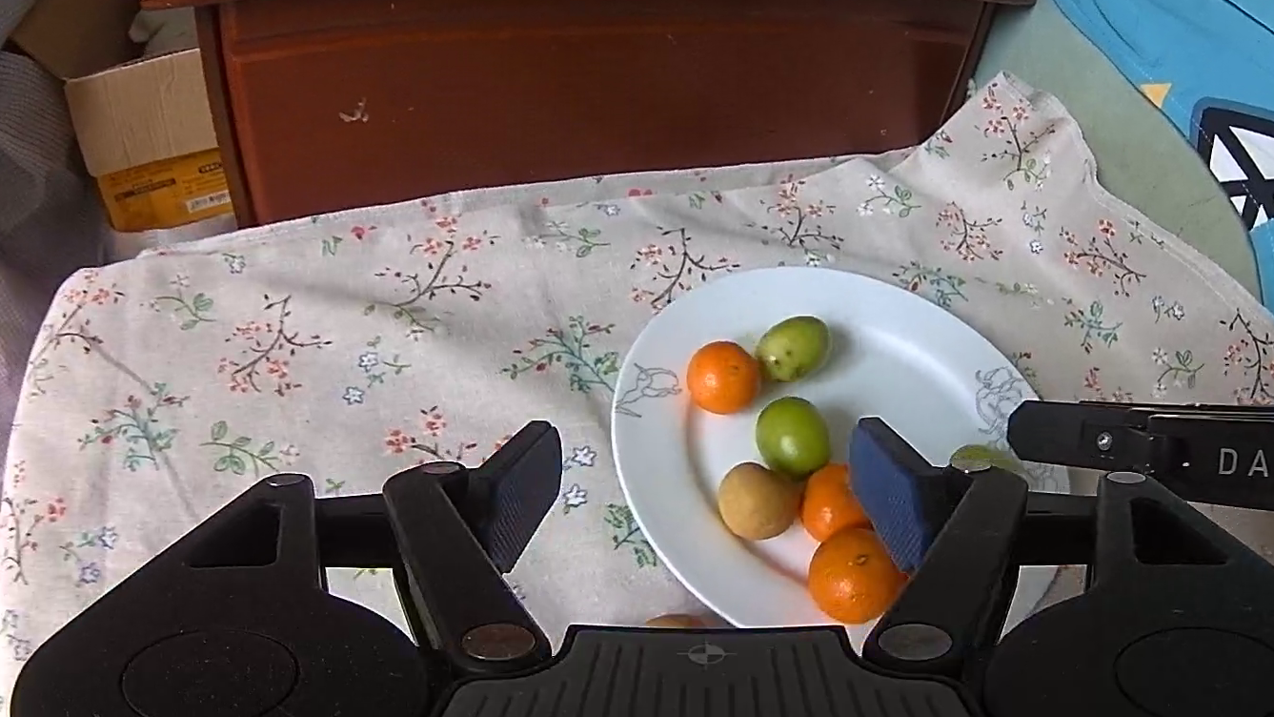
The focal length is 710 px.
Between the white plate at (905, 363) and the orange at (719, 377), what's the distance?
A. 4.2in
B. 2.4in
A
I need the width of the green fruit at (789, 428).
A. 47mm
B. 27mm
B
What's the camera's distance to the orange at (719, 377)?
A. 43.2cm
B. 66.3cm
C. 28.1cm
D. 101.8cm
C
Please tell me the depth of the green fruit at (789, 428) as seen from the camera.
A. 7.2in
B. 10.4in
B
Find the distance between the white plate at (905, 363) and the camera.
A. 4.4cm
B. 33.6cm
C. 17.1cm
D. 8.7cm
B
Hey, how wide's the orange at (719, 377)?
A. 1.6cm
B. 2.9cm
B
